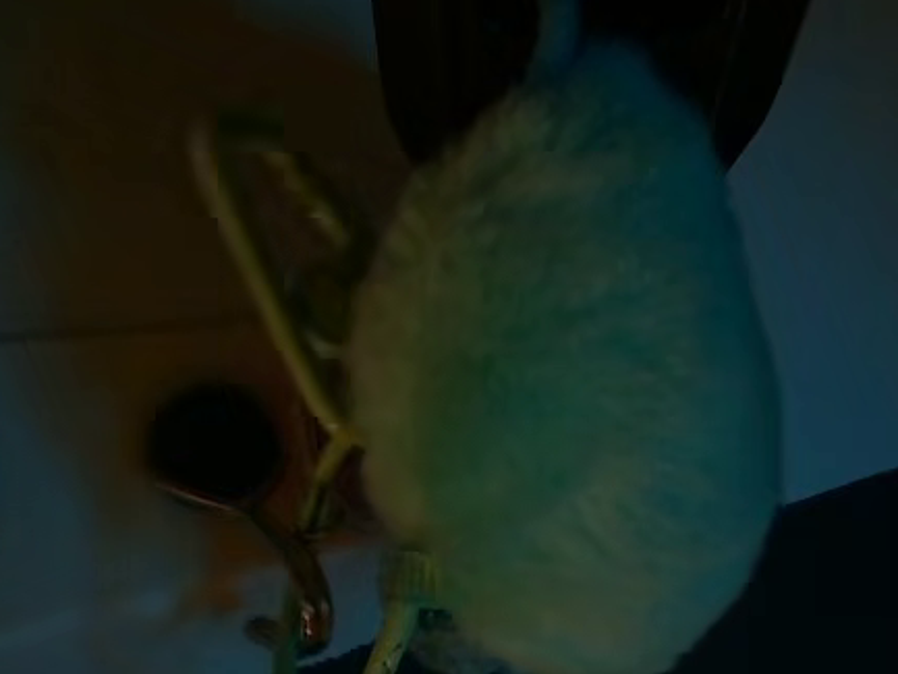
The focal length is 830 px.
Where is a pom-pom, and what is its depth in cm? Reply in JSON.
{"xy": [569, 407], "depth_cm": 6.4}
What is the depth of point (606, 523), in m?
0.065
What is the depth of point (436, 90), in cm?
7.2
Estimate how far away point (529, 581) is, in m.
0.068
